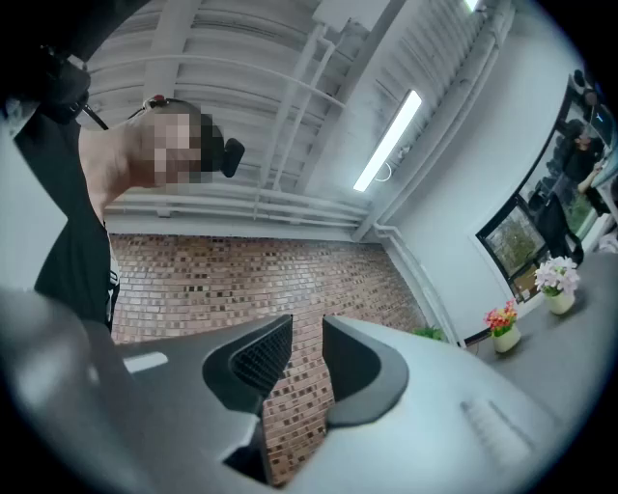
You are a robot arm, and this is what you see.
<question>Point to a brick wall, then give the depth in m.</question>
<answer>(289, 281), 1.63 m</answer>
